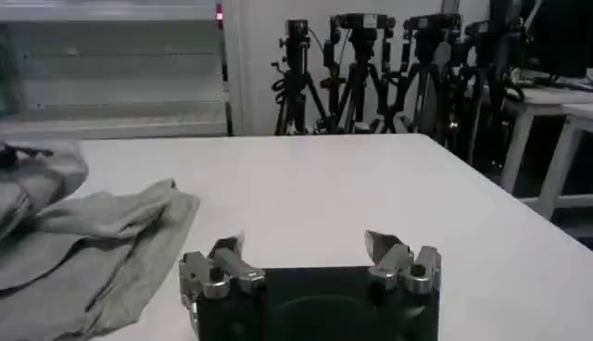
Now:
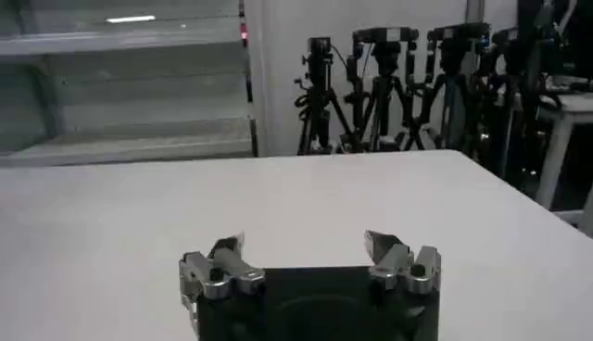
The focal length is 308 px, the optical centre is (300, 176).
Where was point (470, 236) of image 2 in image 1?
[429, 211]
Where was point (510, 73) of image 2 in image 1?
[480, 65]
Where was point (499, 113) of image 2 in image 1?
[469, 104]
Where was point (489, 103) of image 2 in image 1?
[460, 94]
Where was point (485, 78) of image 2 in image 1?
[456, 69]
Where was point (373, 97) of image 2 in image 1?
[350, 83]
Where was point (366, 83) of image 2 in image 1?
[343, 69]
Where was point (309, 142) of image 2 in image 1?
[285, 126]
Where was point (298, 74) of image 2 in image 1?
[275, 58]
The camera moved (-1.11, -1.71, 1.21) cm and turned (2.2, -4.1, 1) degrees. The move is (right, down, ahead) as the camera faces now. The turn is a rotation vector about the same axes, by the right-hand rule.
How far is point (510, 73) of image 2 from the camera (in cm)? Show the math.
Match in image 1: (480, 65)
Lens distortion: small
With the camera's turn undone = (480, 65) rotated by (-2.2, 4.1, -1) degrees = (506, 70)
Shift in x = 506 − 510 = -4 px, too small to triangulate
Estimated depth ≈ 121.6 cm
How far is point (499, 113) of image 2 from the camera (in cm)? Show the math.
Match in image 1: (469, 104)
Lens distortion: small
With the camera's turn undone = (469, 104) rotated by (-2.2, 4.1, -1) degrees = (496, 110)
Shift in x = 496 − 499 = -3 px, too small to triangulate
Estimated depth ≈ 124.2 cm
